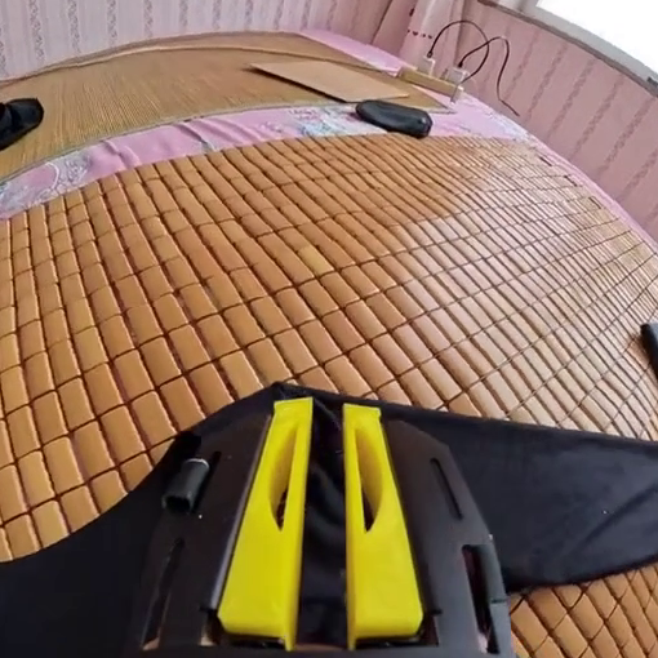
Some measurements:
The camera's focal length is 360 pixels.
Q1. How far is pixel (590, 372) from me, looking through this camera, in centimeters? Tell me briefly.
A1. In this image, the depth of pixel (590, 372) is roughly 34.2 cm.

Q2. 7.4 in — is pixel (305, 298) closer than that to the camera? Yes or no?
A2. No

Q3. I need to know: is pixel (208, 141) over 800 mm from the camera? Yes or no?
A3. No

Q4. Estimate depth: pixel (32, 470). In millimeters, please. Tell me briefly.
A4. Pixel (32, 470) sits 181 mm from the camera.

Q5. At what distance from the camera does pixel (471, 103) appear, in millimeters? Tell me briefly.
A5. Relative to the camera, pixel (471, 103) sits at a depth of 950 mm.

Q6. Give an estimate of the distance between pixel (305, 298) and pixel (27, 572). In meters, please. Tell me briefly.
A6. A straight line from pixel (305, 298) to pixel (27, 572) would be 0.292 m long.

